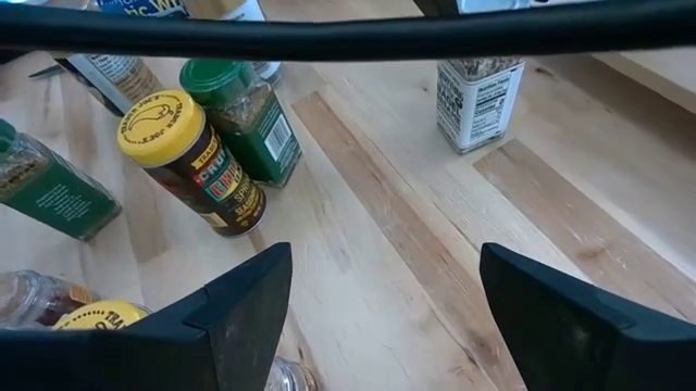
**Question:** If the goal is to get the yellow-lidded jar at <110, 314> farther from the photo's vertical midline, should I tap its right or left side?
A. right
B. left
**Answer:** A

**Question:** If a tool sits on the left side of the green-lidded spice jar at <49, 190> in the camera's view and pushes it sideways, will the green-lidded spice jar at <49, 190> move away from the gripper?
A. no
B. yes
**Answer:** A

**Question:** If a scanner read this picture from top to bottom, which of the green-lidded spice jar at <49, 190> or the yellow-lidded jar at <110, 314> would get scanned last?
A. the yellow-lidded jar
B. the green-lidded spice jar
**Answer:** A

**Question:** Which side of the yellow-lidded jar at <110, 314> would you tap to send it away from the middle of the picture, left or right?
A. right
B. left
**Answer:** A

